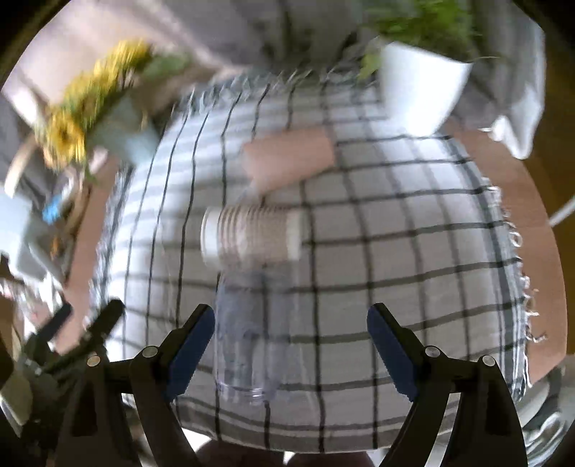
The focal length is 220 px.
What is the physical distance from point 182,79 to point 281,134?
36.8 cm

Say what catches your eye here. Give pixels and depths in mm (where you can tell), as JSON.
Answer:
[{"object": "checked cloth", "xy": [395, 230], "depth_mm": 241}, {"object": "green plant", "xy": [420, 72]}, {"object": "pink cup", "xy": [287, 158], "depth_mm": 244}, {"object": "clear plastic cup", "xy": [248, 334]}]

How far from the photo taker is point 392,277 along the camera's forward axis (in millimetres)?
223

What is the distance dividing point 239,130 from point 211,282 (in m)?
0.269

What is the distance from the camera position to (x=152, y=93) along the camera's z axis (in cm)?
34.0

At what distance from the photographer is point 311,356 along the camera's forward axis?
8.31 inches

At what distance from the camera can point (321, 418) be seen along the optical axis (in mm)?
183

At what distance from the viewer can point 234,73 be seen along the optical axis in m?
0.368

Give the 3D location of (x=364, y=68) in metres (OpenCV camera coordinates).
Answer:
(0.097, -0.235, 0.208)

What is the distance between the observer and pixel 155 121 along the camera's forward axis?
39.9 cm

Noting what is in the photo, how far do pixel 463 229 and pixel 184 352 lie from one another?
0.312 meters

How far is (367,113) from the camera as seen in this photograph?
317 millimetres

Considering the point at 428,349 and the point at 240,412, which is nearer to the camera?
the point at 428,349

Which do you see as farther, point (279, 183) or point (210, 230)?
point (279, 183)

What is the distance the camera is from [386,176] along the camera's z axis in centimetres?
26.7

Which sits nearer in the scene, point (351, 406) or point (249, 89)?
point (351, 406)

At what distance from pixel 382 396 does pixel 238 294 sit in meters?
0.201

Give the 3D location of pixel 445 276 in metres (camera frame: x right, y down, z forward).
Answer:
(0.180, 0.035, 0.210)
